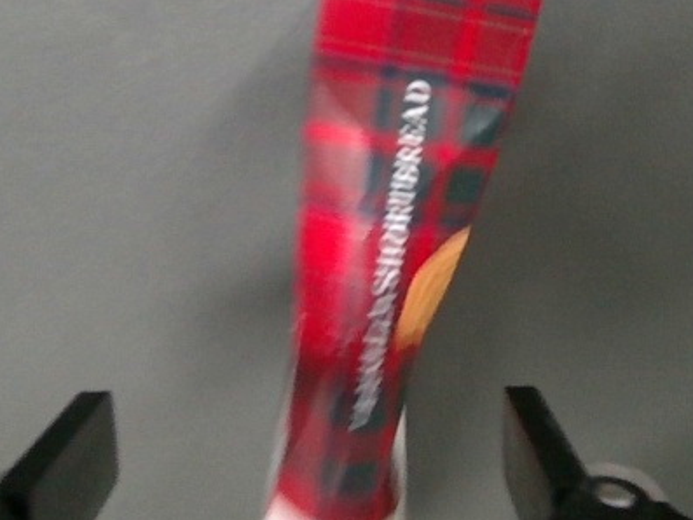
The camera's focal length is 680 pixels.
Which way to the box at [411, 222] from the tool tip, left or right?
Right
